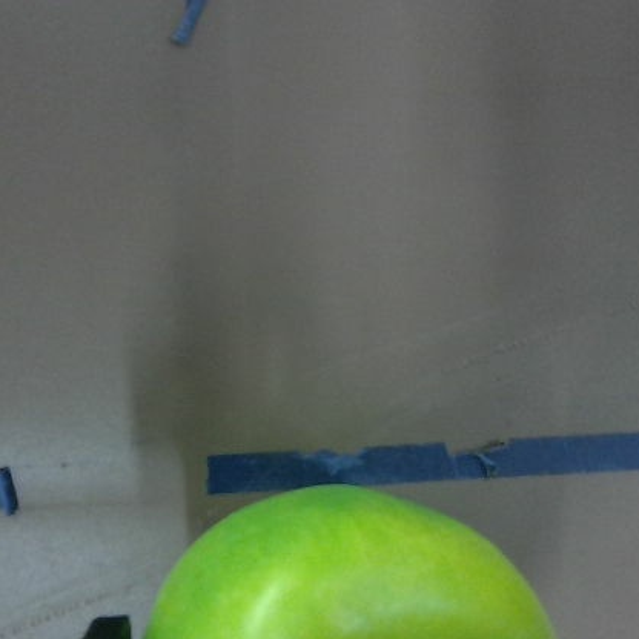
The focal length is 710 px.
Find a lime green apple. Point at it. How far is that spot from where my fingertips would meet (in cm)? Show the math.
Where the fingertips would meet: pixel (349, 625), depth ≈ 16.0 cm
Lime green apple: pixel (335, 610), depth ≈ 13.4 cm
Ahead = object depth - fingertip depth = 13.4 - 16.0 = -2.6 cm
Right of the fingertips ≈ -0.4 cm
Down from the fingertips ≈ -1.2 cm
Straight-line distance = √(ahead² + right² + down²) = √((-2.6)² + (-0.4)² + (-1.2)²) = 2.9 cm
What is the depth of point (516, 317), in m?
0.17
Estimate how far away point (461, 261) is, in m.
0.17
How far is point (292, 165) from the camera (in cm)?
16.5
